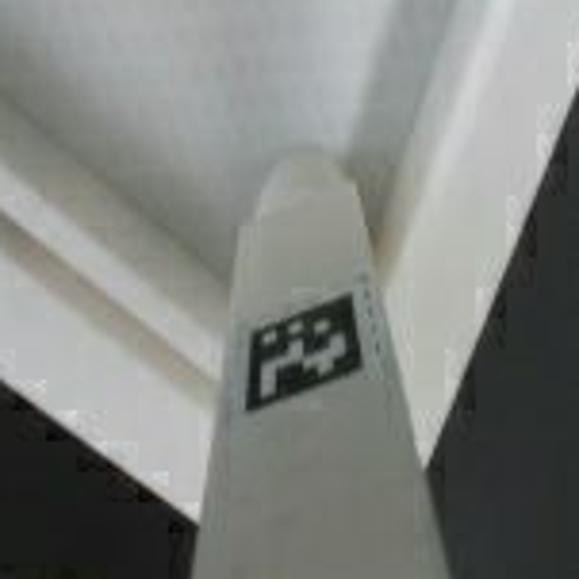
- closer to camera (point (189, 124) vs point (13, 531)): point (189, 124)
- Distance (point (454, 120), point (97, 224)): 9.6 centimetres
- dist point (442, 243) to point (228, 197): 6.5 centimetres
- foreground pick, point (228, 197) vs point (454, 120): point (454, 120)
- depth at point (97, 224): 16.6 centimetres
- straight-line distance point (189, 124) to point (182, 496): 6.2 centimetres
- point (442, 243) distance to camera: 16.1 centimetres
